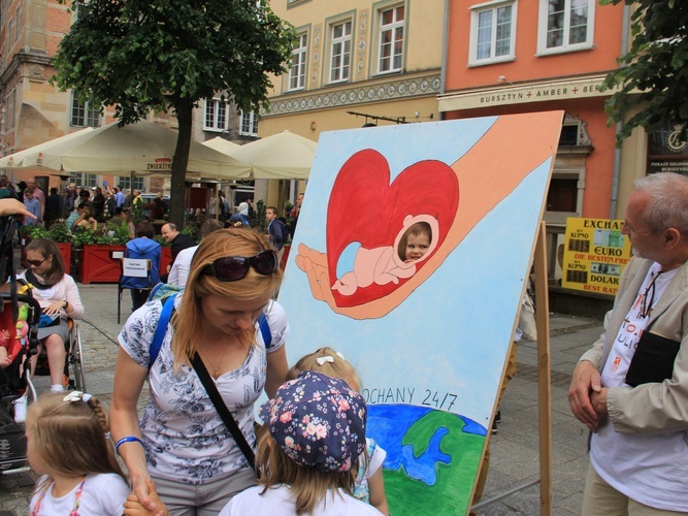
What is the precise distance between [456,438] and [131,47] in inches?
378

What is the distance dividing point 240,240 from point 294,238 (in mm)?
1882

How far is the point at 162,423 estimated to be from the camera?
1.88m

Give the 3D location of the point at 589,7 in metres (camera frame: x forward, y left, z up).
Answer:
(12.45, -4.92, 5.01)

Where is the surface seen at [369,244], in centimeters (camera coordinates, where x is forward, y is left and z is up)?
(322, -13, 7)

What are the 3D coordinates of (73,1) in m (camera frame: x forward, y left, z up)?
(10.74, 4.63, 4.39)

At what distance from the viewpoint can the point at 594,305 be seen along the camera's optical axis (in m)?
10.0

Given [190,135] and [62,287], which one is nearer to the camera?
[62,287]

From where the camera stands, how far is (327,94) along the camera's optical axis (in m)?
18.8

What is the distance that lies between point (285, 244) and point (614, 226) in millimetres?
6335

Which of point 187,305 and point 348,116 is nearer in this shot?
point 187,305

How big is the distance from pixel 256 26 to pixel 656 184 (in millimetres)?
10519

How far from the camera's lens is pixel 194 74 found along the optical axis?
408 inches

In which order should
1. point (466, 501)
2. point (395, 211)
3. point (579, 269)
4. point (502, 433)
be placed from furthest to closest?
point (579, 269)
point (502, 433)
point (395, 211)
point (466, 501)

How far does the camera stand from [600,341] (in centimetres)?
256

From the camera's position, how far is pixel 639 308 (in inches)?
88.3

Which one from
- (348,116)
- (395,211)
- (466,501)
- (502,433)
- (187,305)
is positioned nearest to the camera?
(187,305)

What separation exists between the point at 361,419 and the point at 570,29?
13242mm

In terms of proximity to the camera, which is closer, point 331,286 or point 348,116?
point 331,286

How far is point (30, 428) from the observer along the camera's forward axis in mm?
2027

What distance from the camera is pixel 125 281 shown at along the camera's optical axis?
8.01 m

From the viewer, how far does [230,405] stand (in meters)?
1.87

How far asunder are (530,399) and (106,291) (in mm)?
7817
